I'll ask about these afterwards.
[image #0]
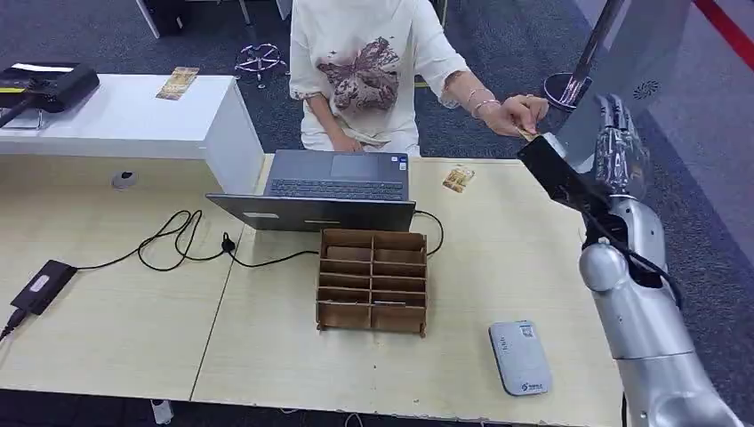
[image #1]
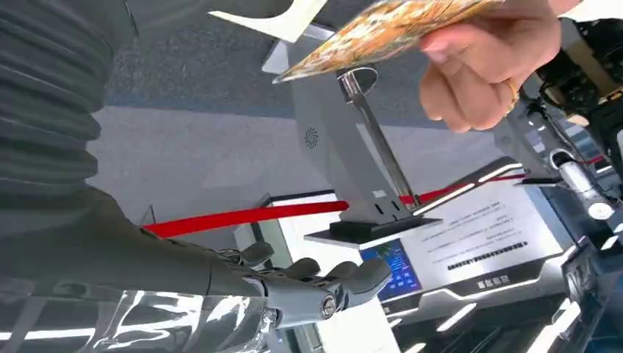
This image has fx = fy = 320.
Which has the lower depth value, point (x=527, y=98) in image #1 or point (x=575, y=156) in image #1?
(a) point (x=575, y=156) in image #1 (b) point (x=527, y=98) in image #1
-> a
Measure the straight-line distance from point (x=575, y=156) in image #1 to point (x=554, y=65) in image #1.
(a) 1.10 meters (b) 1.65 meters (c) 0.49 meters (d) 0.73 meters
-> c
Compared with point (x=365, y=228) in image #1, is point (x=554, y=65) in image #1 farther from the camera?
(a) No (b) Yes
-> b
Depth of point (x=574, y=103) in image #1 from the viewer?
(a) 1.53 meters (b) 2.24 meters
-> a
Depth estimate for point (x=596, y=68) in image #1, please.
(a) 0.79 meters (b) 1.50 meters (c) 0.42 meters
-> b
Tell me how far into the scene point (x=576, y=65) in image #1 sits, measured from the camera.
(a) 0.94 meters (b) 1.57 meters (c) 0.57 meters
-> b
